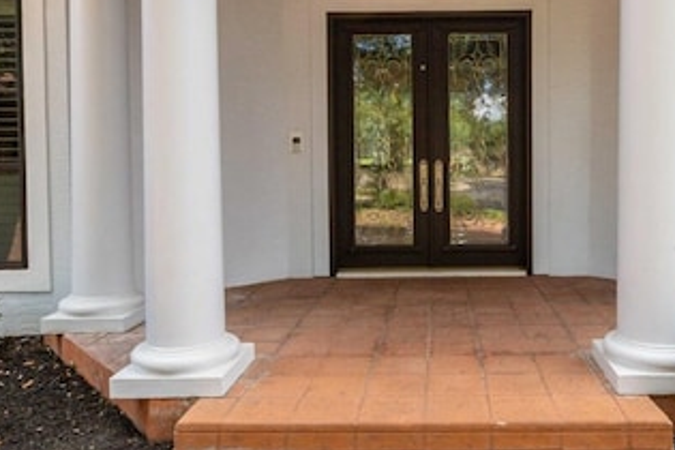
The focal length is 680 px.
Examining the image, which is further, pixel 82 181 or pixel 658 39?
pixel 82 181

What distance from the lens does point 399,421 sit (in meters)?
3.15

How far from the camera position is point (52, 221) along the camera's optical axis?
18.3ft

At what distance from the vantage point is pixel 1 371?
16.0ft

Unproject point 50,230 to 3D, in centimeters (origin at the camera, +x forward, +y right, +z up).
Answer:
(557, -216, -3)

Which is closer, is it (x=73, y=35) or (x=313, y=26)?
(x=73, y=35)

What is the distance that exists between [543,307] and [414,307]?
96 centimetres

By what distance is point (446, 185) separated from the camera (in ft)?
20.2

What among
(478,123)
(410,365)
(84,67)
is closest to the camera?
(410,365)

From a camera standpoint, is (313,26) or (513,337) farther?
(313,26)

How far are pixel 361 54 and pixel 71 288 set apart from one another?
3068 mm

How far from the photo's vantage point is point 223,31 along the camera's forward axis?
5890mm

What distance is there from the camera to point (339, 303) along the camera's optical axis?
17.6 feet

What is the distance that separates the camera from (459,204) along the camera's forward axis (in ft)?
20.3

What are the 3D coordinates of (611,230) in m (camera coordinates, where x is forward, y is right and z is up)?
(5.80, 2.46, -0.05)

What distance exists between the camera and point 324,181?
6288 millimetres

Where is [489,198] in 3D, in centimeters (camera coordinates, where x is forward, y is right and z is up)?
(616, 143, 25)

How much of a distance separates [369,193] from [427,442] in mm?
3456

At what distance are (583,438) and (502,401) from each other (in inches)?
16.6

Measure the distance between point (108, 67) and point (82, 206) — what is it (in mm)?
949

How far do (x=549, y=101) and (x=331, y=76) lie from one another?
2008 millimetres

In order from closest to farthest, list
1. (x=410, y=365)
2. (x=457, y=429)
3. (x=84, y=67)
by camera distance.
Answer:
(x=457, y=429) → (x=410, y=365) → (x=84, y=67)

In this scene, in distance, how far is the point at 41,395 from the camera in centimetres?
444
